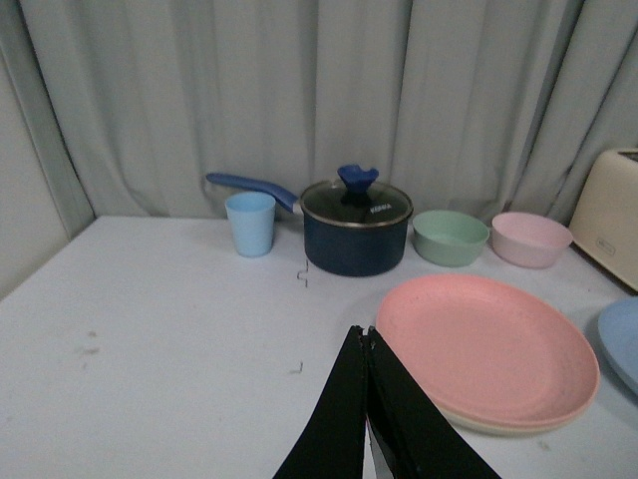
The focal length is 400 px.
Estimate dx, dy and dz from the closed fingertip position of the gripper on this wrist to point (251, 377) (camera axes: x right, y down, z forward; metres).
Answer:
(-0.080, 0.118, 0.318)

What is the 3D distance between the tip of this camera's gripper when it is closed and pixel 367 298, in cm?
44.6

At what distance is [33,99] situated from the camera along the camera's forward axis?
570 millimetres

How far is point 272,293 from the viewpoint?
21.52 inches

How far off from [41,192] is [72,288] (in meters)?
0.17

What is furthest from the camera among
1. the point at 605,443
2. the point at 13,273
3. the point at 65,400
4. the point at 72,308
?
the point at 13,273

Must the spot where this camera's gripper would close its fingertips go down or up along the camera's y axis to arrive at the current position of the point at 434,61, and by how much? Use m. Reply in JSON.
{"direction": "up", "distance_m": 0.274}

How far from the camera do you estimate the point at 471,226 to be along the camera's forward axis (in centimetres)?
65.8

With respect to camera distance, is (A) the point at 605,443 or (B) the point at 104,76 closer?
(A) the point at 605,443

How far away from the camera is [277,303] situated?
529mm

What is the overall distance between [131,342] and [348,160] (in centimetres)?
41.3

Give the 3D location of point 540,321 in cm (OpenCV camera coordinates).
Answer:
(26.3, 9.1, 46.8)

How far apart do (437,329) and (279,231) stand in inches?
13.10

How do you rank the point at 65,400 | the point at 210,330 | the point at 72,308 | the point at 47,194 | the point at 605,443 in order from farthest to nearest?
1. the point at 47,194
2. the point at 72,308
3. the point at 210,330
4. the point at 65,400
5. the point at 605,443

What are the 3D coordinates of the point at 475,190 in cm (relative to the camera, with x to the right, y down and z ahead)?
(26.8, -9.5, 68.1)

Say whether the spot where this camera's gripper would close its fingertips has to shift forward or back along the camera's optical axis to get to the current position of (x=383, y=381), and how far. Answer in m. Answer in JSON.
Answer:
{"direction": "back", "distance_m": 0.024}

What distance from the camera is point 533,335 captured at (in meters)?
0.46

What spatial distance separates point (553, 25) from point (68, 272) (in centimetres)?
75.8

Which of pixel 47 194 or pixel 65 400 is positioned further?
pixel 47 194

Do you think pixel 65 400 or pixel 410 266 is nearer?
pixel 65 400

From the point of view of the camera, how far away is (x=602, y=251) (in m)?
0.60

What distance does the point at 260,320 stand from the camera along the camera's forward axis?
1.635 feet

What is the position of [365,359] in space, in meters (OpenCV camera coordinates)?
(0.010, 0.024, 0.084)

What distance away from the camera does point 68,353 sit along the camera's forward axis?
449mm

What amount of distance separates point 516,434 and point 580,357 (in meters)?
0.11

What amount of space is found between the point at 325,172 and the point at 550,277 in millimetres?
385

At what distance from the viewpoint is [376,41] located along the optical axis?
543 mm
